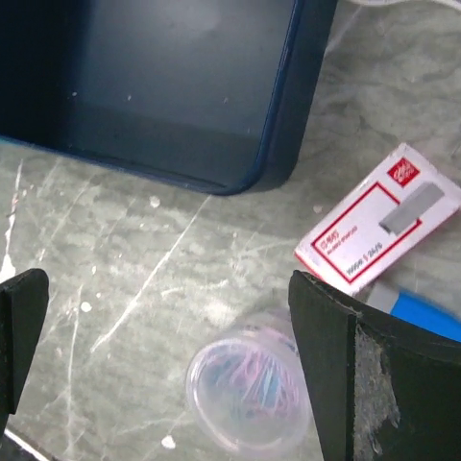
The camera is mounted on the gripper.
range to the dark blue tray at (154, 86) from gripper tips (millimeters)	147
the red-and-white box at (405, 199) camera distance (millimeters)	185
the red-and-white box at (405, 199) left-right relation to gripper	right
